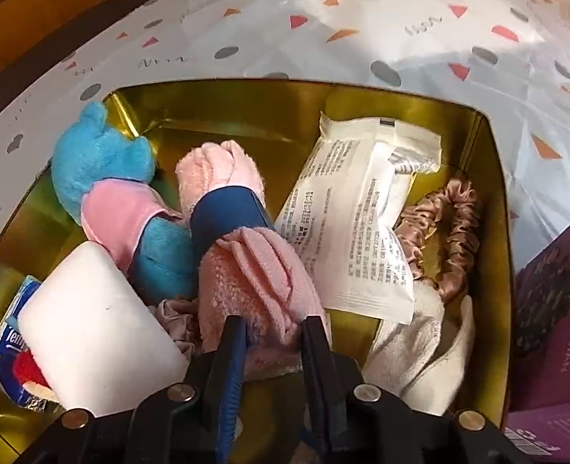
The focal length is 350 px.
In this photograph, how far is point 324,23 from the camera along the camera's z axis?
339mm

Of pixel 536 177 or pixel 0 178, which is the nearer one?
pixel 536 177

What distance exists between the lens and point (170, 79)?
13.15 inches

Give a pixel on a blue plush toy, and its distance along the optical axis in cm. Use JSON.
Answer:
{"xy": [94, 166], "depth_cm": 17.9}

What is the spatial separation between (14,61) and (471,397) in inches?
38.40

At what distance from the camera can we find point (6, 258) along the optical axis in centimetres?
17.6

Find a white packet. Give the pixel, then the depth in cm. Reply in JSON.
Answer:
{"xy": [360, 234], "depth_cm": 15.2}

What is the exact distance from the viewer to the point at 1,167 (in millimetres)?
312

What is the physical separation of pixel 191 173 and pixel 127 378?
0.347ft

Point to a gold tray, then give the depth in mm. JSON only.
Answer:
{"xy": [224, 104], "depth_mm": 240}

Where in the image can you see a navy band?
(229, 213)

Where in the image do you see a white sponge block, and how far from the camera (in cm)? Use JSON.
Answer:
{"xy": [100, 336], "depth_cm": 11.3}

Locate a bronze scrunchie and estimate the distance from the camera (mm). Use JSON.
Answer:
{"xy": [445, 228], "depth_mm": 182}

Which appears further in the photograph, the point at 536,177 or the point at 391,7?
the point at 391,7

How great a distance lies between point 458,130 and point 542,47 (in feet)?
1.022

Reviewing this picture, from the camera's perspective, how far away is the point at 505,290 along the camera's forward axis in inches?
4.81

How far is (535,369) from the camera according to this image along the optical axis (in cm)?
9.8

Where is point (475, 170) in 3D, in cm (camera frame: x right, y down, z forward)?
(11.4, -3.7, 18.3)

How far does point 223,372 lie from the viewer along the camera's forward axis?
8.6cm

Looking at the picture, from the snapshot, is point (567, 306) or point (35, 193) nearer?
point (567, 306)

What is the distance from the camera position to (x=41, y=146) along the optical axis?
314 millimetres

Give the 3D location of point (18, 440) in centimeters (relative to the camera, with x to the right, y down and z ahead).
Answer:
(-17.1, 13.6, 14.5)

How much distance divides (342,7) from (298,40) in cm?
9.0
